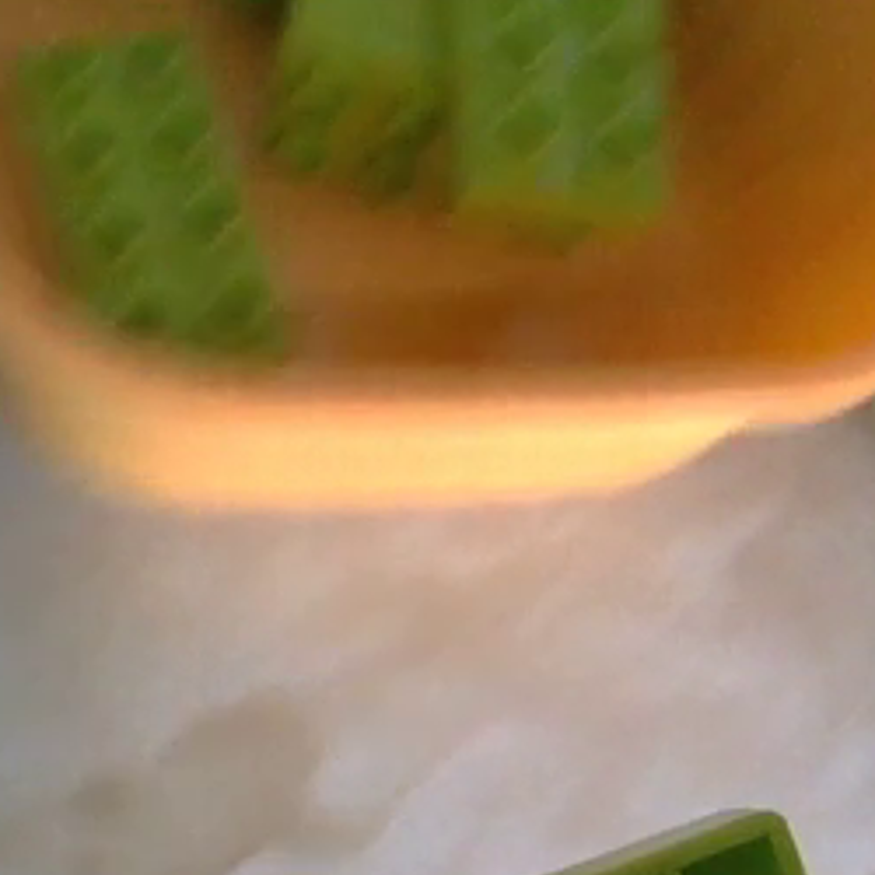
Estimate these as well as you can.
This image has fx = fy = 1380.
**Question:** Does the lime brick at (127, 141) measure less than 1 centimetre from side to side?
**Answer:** No.

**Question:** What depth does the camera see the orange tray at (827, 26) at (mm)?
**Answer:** 233

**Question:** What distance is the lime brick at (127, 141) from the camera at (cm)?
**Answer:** 22.6

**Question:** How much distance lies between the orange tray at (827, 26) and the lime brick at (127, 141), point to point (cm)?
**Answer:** 12.0

